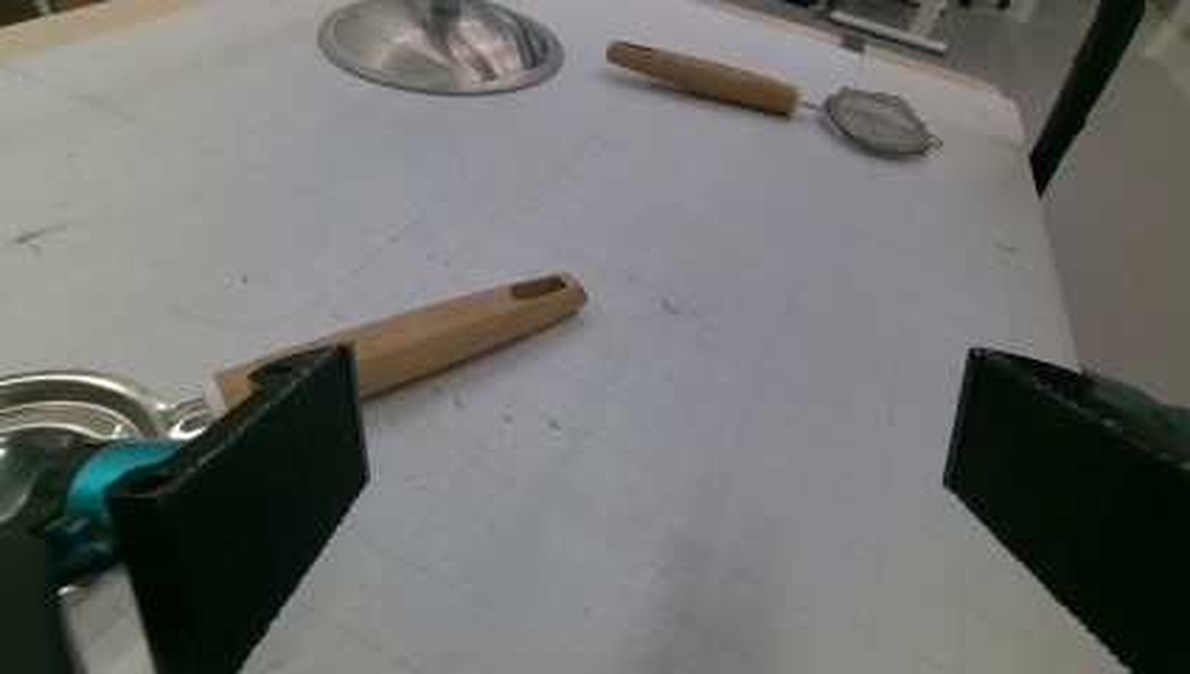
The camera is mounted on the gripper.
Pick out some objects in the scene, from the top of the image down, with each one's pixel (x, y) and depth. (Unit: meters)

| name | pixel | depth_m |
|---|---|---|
| silver metal lid | [428, 46] | 0.362 |
| small metal strainer | [882, 124] | 0.383 |

